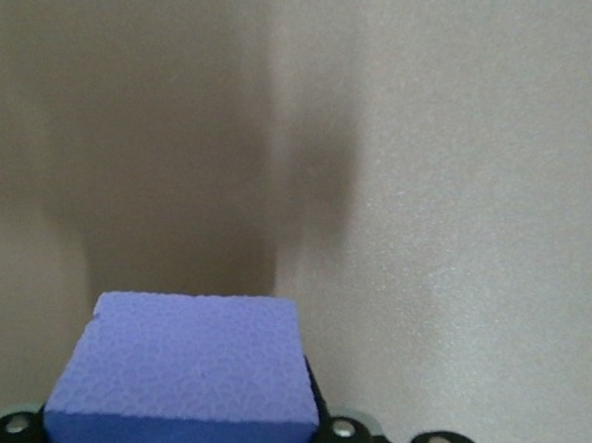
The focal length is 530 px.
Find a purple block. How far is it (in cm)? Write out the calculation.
Position in the image: (183, 405)
Endpoints: (46, 405), (314, 405)
Apparent span = 314 - 46 = 268 px
True span ≈ 5.9 cm
Depth = focal length * true span / apparent span = 530 * 5.9 / 268 = 11.7 cm
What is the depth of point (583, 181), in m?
0.17
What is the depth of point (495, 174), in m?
0.17
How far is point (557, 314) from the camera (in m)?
0.18
